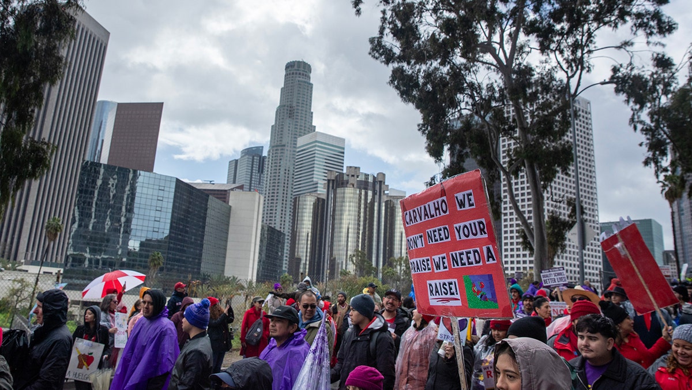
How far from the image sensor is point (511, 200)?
60.3 ft

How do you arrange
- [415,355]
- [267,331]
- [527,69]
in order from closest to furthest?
[415,355], [267,331], [527,69]

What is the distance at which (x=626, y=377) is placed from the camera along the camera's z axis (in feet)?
10.2

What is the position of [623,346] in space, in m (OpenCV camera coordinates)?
(2.52, 1.38, 4.21)

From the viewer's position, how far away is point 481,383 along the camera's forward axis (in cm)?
388

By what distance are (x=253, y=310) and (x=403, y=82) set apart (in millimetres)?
14526

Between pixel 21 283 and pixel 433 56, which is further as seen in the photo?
pixel 21 283

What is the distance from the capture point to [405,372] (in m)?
4.46

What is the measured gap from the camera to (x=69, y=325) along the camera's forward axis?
1817cm

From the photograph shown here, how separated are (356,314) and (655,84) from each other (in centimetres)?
1908

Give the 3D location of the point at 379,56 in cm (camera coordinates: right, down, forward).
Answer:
(151, -617, 2073)

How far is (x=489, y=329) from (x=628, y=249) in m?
1.71

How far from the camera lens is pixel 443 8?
64.1 ft

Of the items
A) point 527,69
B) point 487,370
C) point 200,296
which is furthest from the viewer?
point 200,296

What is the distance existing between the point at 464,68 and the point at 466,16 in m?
2.15

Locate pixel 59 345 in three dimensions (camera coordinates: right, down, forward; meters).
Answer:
(-2.50, 1.31, 4.04)

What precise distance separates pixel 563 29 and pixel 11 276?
165 ft

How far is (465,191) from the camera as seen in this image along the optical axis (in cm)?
351

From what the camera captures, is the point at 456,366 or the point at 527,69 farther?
the point at 527,69

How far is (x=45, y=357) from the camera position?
3.99 meters

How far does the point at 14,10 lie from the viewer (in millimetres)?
15117

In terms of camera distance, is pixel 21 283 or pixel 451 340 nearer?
pixel 451 340

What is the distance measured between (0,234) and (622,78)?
91770 millimetres
